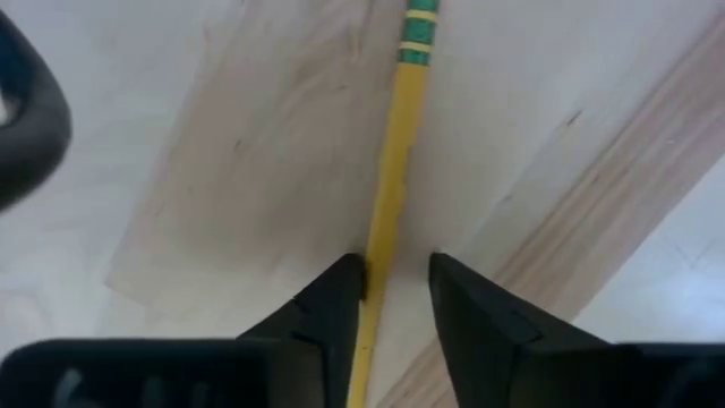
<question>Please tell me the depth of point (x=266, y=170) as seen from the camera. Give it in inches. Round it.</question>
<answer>About 3 in.</answer>
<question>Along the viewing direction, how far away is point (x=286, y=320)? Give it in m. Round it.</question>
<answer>Roughly 0.07 m.</answer>
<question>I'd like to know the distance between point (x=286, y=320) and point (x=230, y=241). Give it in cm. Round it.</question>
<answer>It comes to 3 cm.</answer>
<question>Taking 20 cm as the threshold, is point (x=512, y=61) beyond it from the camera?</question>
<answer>No</answer>
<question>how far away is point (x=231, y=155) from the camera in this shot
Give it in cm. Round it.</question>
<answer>Somewhere near 9 cm.</answer>
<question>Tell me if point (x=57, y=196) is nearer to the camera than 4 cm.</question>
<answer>No</answer>
